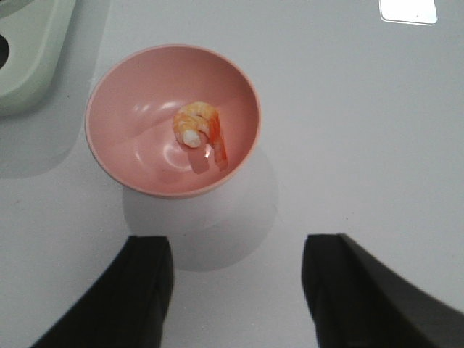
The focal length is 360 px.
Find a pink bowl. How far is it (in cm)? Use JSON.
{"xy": [135, 101], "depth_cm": 31.2}
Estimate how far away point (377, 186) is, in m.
0.326
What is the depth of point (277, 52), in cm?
37.9
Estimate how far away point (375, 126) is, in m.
0.350
